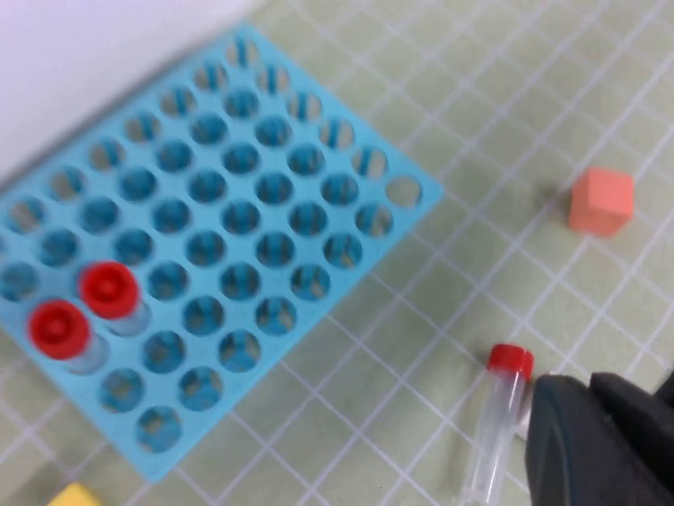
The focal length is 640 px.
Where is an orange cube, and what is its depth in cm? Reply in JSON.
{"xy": [602, 201], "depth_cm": 49.9}
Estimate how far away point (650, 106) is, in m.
0.597
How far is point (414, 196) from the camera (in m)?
0.513
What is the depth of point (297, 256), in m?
0.438
